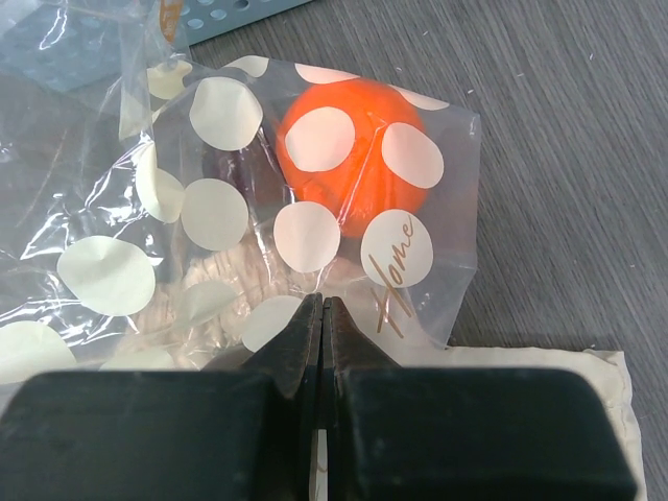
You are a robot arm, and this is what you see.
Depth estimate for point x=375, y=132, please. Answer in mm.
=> Roughly 163 millimetres.
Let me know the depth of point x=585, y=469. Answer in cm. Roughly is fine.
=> Roughly 3 centimetres.
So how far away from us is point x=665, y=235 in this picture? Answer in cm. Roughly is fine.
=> Roughly 21 centimetres.
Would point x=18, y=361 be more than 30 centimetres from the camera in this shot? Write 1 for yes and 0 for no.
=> 0
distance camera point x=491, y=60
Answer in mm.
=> Roughly 226 millimetres.
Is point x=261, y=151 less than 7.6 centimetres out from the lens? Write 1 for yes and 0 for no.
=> 0
